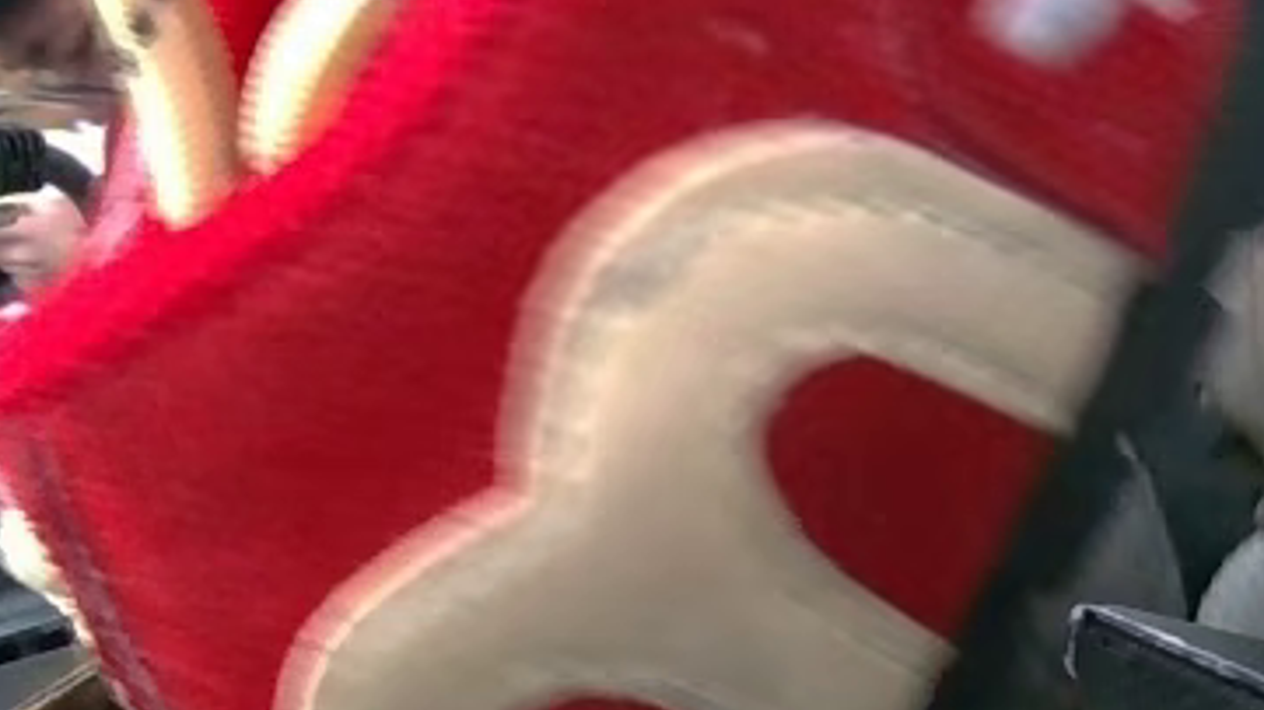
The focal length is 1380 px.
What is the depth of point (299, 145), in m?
0.07
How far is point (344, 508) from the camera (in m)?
0.07
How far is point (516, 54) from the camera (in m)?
0.07
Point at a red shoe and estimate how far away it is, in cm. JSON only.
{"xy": [537, 494], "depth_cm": 7.1}
